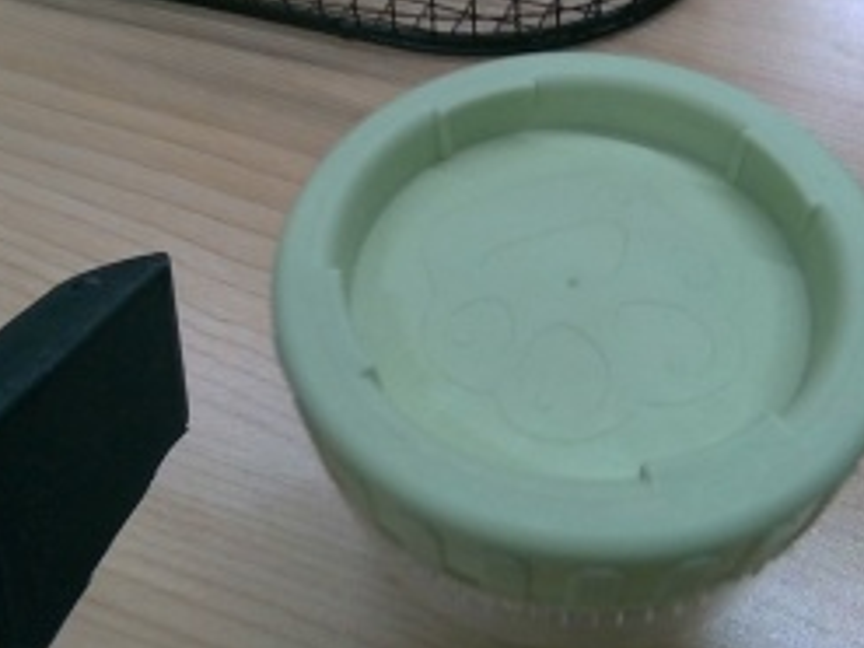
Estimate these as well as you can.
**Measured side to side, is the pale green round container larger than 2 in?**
yes

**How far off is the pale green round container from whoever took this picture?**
I'd say 3.9 in.

